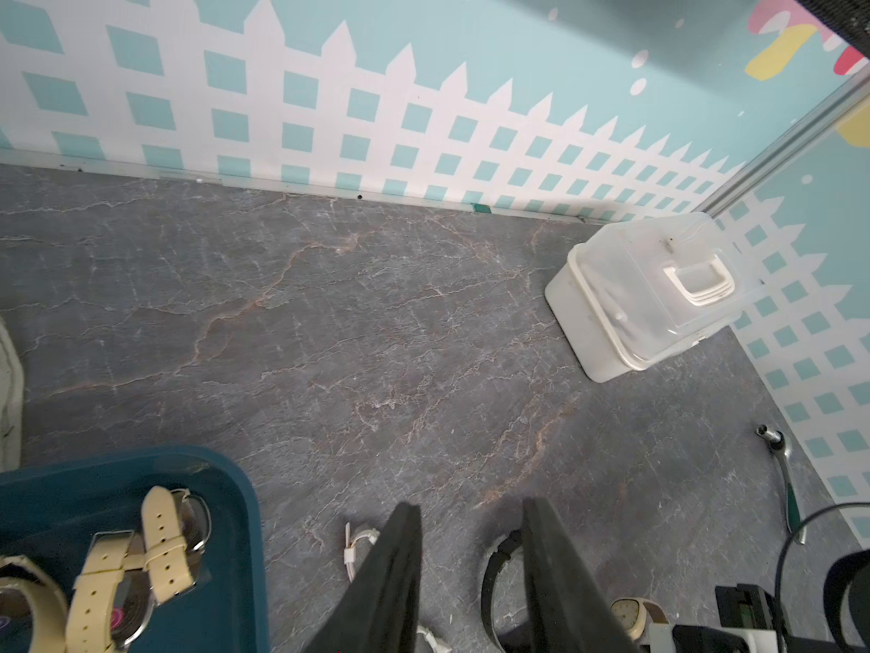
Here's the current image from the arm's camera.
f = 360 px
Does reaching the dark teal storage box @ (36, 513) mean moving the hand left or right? Going by the photo, left.
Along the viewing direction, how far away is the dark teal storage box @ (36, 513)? Looks like 203 millimetres.
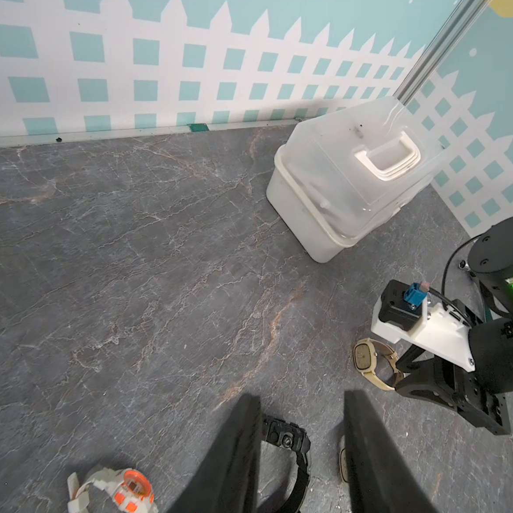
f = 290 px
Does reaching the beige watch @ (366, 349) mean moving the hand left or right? Going by the photo, right.
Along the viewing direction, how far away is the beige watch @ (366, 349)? Looks like 369 millimetres.
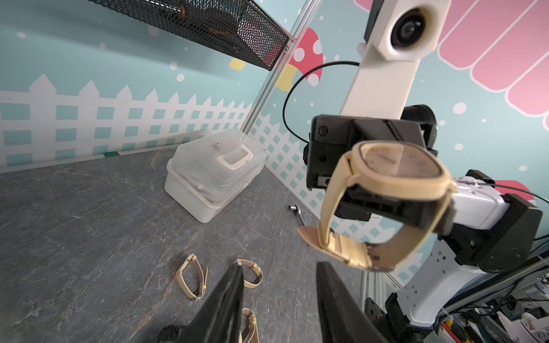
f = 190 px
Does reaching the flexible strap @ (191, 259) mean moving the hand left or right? Going by the photo, left.
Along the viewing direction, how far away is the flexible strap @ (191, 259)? Looks like 372 millimetres.
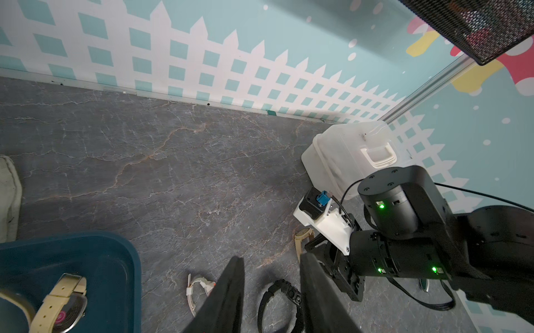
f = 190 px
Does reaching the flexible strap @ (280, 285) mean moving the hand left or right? Going by the photo, right.
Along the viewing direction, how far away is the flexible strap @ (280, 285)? Looks like 300 millimetres.
